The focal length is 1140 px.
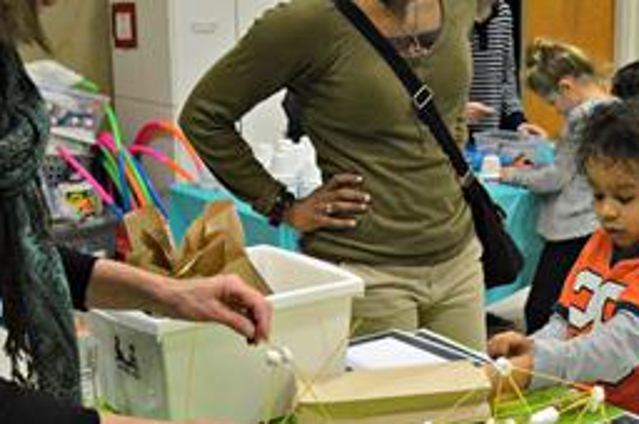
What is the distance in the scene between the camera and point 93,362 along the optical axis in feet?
6.36

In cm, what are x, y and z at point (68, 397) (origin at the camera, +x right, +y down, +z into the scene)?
(-31, 23, 147)

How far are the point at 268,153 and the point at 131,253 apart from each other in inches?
87.1

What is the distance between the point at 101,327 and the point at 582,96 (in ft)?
7.73

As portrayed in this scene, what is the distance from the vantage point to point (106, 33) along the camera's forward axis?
5261 mm

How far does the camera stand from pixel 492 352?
1.90m

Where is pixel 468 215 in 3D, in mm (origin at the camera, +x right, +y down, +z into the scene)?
(304, 7, 2312)

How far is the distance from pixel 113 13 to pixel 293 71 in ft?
10.1

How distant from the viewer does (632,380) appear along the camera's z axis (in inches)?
76.5

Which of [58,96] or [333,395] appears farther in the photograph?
[58,96]

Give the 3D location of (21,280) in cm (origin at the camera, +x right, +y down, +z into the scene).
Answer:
(-34, 8, 135)

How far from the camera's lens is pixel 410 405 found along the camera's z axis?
66.8 inches

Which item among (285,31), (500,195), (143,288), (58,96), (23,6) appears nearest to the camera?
(23,6)

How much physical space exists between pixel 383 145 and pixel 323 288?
0.46 m

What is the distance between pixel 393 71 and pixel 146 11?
2.80 m

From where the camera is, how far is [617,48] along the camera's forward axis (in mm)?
7126

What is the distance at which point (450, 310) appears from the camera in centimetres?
229

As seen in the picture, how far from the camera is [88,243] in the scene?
453 centimetres

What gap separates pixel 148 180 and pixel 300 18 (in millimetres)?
2761

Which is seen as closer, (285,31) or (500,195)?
(285,31)

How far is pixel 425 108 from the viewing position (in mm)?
2147

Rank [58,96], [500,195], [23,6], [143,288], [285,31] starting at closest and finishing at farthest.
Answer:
[23,6], [143,288], [285,31], [500,195], [58,96]

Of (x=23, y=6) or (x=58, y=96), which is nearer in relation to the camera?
(x=23, y=6)
